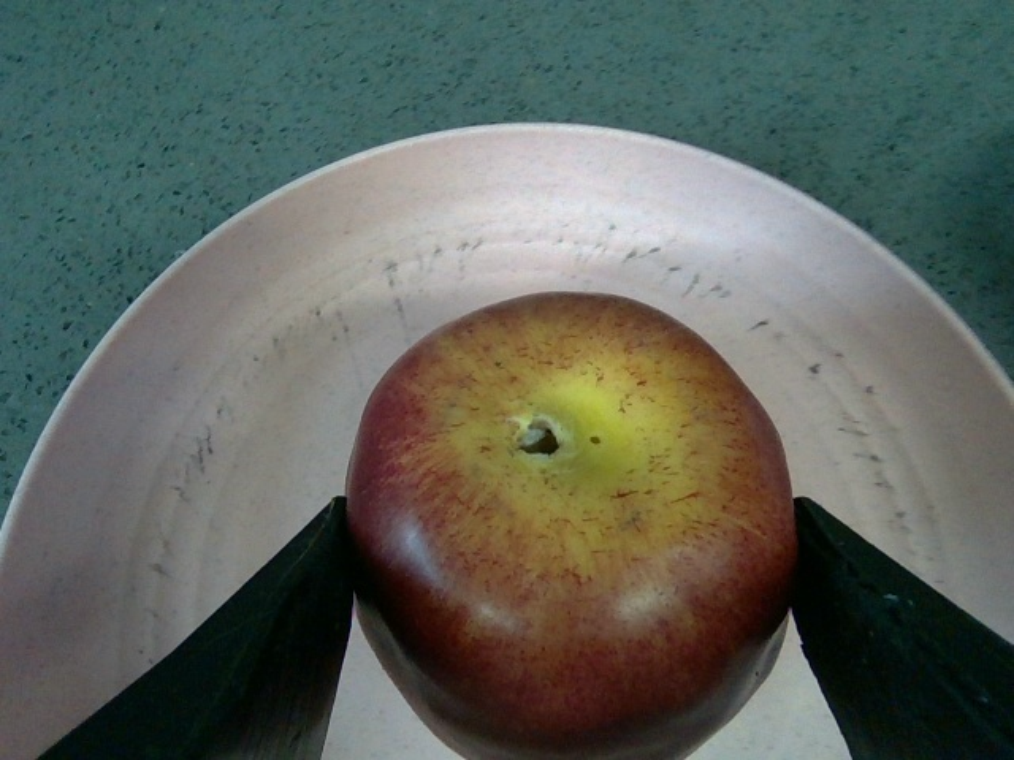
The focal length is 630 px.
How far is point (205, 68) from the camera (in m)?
0.22
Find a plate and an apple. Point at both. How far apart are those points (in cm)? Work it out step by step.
Plate: pixel (195, 442), depth ≈ 15.8 cm
Apple: pixel (572, 526), depth ≈ 7.8 cm
Difference in the image plane ≈ 8.6 cm
Depth difference = 15.8 − 7.8 = 8.0 cm
Distance = √(difference in the image plane² + depth difference²) = √(8.6² + 8.0²) = 11.7 cm
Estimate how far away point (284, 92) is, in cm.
21.9
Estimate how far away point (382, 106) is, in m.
0.22
